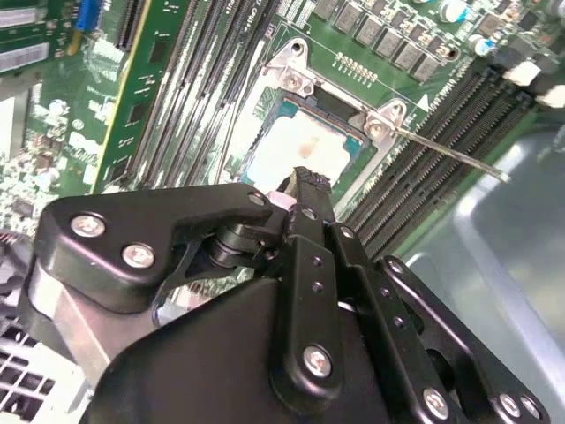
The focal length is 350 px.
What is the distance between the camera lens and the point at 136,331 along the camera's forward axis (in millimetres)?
66

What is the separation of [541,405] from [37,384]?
10.88 inches

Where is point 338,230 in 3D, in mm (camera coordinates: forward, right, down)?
(126, 21, 7)

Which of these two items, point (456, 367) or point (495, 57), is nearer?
point (456, 367)

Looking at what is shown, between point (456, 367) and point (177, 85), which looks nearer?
point (456, 367)

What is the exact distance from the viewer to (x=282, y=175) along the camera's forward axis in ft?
0.60

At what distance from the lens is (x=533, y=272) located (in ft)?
0.47

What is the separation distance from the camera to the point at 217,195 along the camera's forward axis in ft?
0.34

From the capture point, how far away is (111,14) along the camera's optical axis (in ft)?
0.50

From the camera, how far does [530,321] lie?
13.5cm

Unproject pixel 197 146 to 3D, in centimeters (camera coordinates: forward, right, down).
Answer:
(18.4, -4.4, -3.4)

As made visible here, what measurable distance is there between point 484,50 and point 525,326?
0.373ft

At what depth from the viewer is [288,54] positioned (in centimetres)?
15.7

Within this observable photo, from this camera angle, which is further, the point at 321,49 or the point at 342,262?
the point at 321,49

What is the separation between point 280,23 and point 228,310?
0.13 meters

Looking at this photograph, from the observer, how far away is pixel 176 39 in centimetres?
15.2

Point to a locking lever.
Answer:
(452, 155)
